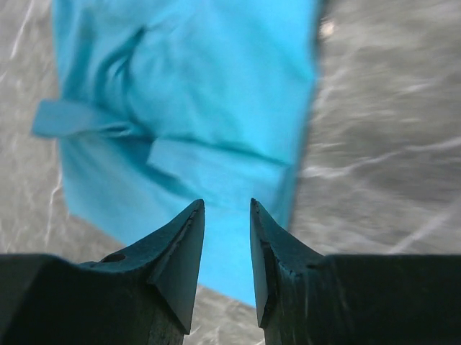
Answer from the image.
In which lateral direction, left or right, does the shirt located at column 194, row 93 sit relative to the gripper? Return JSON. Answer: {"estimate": "left"}
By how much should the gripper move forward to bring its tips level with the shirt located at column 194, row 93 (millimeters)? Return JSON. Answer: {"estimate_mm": 87}
